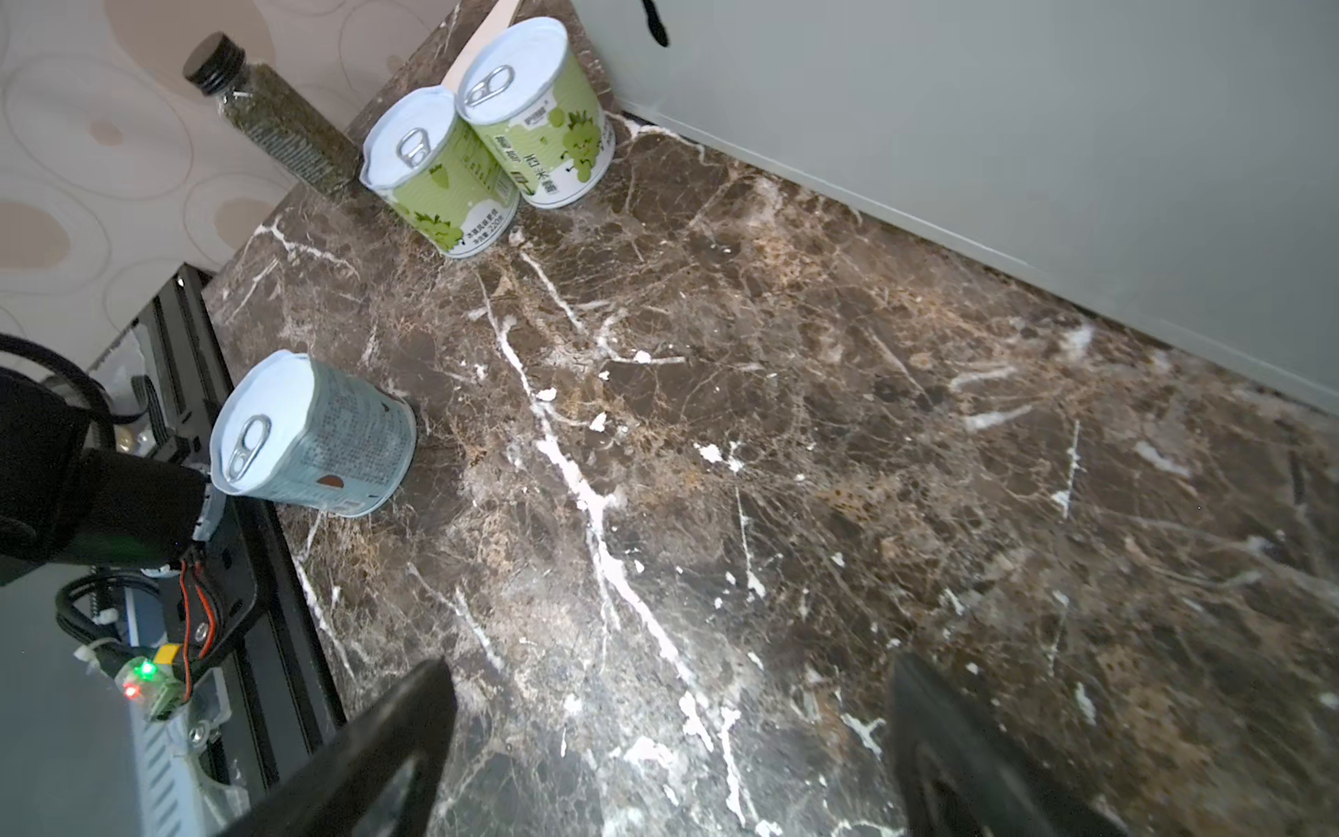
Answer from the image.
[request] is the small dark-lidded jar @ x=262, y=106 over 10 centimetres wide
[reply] no
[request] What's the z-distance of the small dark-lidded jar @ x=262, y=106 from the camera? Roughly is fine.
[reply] About 36 centimetres from the camera.
